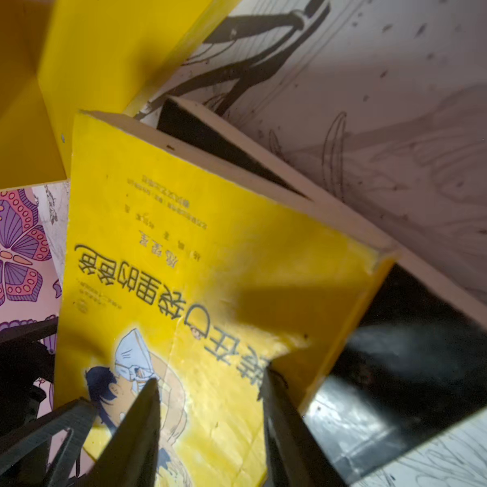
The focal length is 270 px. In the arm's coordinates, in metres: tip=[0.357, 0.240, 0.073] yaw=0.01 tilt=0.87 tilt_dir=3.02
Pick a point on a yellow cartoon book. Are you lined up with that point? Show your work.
Yellow cartoon book: pixel (216, 278)
Spot straight below the gripper: (237, 369)
Offset right in the image ≈ -0.012 m
Offset up in the image ≈ 0.031 m
Image right, in the arm's axes = (cos(yaw), sin(yaw)) = (cos(0.01), sin(0.01)) = (1.000, 0.010)
Image up, in the arm's axes = (-sin(yaw), cos(yaw)) = (-0.010, 1.000)
Move = offset right · image right + offset up · image up = -0.012 · (1.000, 0.010) + 0.031 · (-0.010, 1.000) = (-0.012, 0.031) m
New position = tip + move = (0.357, 0.240) + (-0.012, 0.031) = (0.345, 0.271) m
Distance to move = √((-0.012)² + 0.031²) = 0.033 m
Lined up (within 0.02 m)? 0.033 ≥ 0.02, so no
